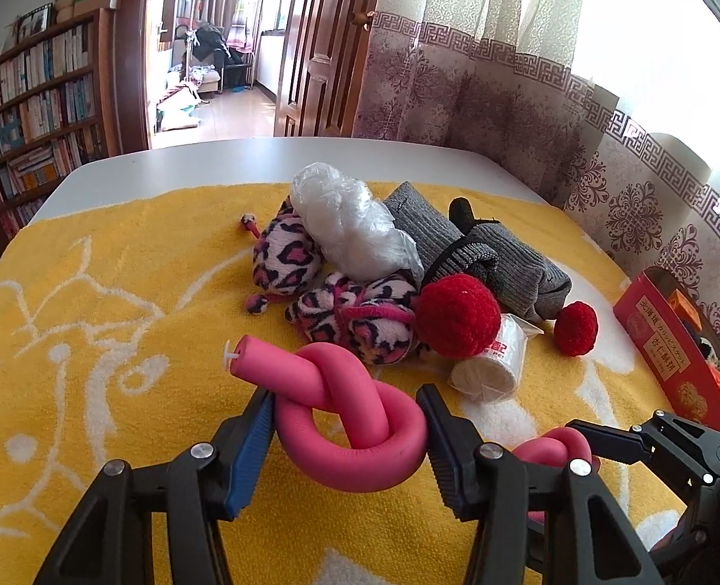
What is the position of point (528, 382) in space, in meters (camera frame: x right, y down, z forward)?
(0.111, 0.057, 0.180)

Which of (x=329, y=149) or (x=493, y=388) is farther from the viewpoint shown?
(x=329, y=149)

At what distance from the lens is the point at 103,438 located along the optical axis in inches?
4.03

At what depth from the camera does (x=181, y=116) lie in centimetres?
225.6

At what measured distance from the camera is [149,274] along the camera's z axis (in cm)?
18.4

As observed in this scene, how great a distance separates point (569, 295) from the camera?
0.267m

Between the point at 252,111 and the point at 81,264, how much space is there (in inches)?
131.62

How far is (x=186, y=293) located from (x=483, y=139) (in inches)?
24.63

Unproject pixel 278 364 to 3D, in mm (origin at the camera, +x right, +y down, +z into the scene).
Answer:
(-27, 23, 99)

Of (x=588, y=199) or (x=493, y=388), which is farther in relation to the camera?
(x=588, y=199)

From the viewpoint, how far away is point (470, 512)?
6.1 centimetres

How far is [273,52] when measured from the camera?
9.879ft

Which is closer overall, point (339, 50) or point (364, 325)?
point (364, 325)

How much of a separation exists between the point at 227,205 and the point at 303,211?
136 millimetres

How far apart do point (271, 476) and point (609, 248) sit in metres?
0.618

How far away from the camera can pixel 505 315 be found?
16.6 centimetres

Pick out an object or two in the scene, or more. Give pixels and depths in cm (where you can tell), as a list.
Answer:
- knotted pink foam roller [342, 409]: 10.0 cm
- clear plastic bag [348, 226]

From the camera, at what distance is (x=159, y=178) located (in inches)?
11.58
